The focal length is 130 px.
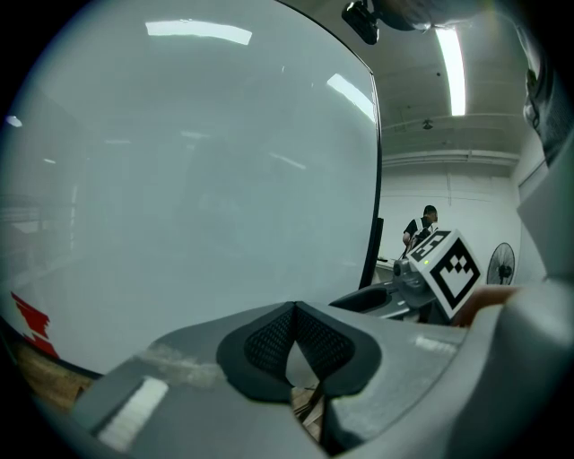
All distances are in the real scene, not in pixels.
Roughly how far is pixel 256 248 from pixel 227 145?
4.74 inches

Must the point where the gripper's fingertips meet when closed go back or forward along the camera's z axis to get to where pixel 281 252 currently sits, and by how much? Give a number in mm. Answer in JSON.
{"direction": "forward", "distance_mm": 66}

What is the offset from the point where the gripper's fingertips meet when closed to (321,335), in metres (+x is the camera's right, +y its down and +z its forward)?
(0.012, 0.009, -0.042)

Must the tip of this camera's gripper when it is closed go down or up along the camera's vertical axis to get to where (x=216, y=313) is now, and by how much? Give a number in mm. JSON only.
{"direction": "down", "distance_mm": 46}

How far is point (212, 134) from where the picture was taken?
0.112m

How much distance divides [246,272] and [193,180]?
11.5 centimetres

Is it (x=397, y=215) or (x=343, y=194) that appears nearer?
(x=343, y=194)

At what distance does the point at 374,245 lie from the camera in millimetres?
298

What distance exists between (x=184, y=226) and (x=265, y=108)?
0.169 metres

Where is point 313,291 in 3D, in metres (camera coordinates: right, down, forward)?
(0.044, 0.105, 0.220)

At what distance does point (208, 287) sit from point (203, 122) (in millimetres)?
179

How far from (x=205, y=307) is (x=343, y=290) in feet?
0.839

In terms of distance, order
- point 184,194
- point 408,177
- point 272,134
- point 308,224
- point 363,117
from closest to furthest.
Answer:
point 184,194 → point 272,134 → point 308,224 → point 363,117 → point 408,177

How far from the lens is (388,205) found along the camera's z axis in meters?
2.515

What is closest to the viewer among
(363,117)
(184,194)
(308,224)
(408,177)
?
(184,194)

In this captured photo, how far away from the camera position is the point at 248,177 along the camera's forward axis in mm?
141

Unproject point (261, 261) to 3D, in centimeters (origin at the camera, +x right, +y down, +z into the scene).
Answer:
(-3.3, 3.7, 16.3)

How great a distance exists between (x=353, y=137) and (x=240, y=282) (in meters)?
0.326

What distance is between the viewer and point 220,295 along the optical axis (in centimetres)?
13.9

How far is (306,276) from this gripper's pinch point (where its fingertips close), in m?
0.101

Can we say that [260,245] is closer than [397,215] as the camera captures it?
Yes

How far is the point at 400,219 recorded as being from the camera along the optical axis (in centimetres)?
233.0

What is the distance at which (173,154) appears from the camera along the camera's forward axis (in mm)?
97

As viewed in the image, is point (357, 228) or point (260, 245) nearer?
point (260, 245)

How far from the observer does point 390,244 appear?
239.6 centimetres

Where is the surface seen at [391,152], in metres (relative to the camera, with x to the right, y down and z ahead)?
(2.262, -1.720, 2.289)

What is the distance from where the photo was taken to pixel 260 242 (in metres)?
0.159
